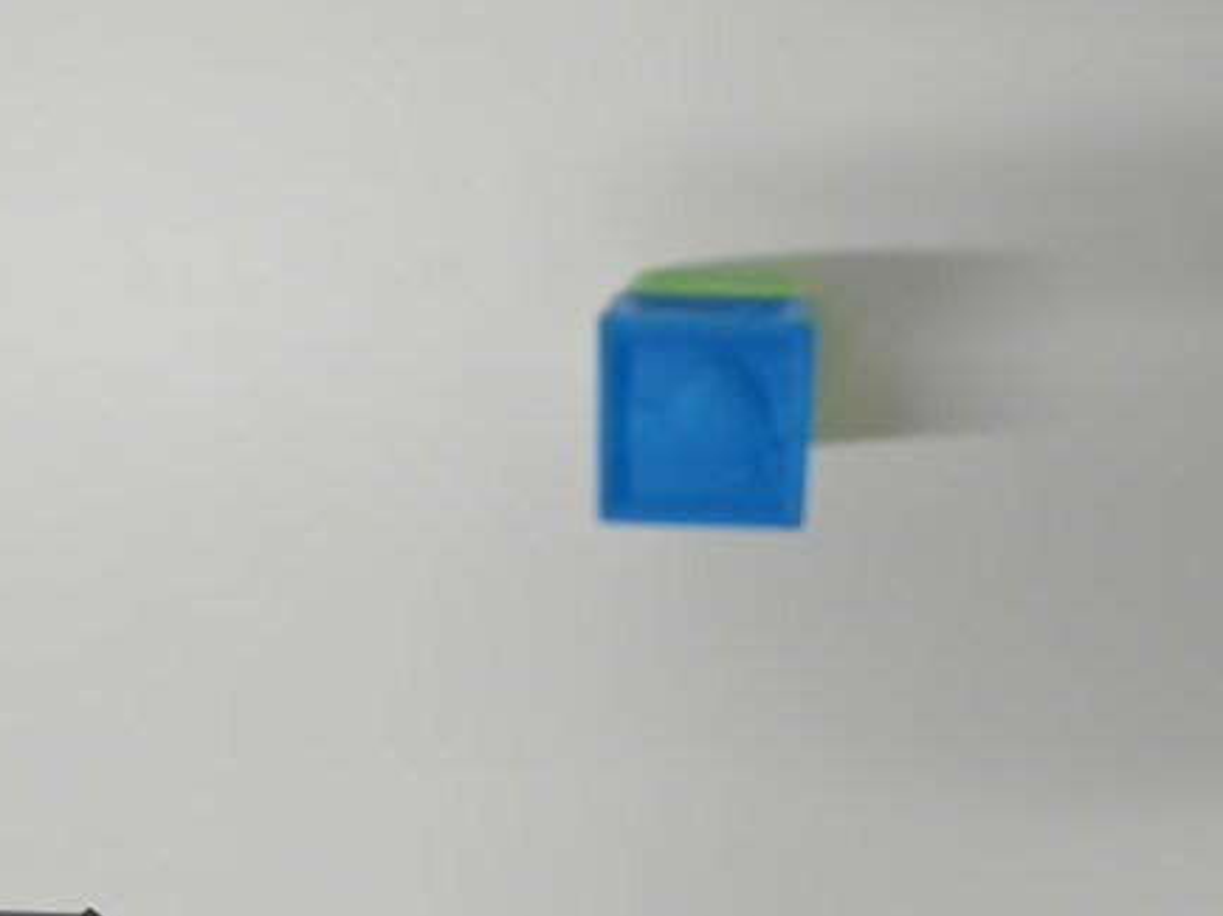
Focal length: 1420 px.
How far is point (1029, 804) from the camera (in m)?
0.50
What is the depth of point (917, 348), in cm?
45.2
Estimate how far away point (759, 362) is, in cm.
35.5
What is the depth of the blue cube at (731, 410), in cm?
35.5
